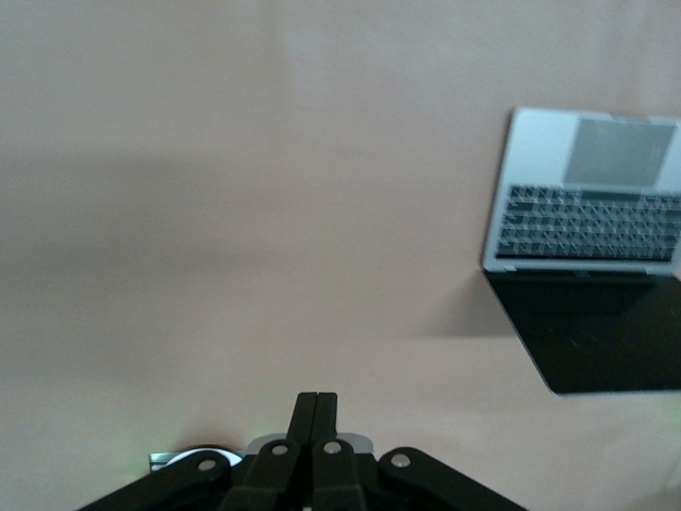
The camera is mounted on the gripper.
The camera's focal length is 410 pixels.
Which object has the greater depth, the spot at <316, 467> or the spot at <547, 258>?
(A) the spot at <316, 467>
(B) the spot at <547, 258>
B

How far is the spot at <67, 389> from me, looking through this camera?
(A) 291 mm
(B) 74 mm
(C) 576 mm
(D) 147 mm
C

What's the depth of the spot at <526, 246> in this frame?
(A) 203 mm
(B) 336 mm
(C) 924 mm
(D) 557 mm
D

